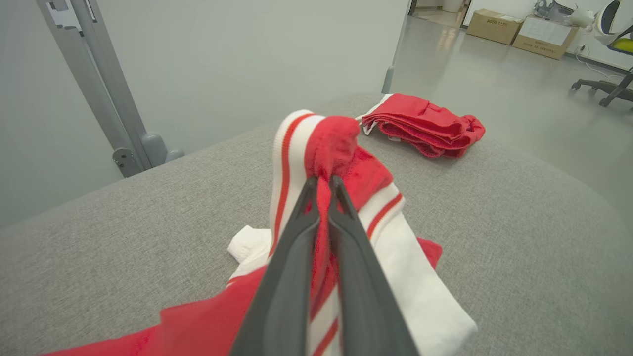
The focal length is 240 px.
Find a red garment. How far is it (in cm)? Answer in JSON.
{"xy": [409, 119], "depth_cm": 30.5}
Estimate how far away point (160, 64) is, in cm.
44.9
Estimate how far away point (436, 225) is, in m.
0.237
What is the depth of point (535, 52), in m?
2.661
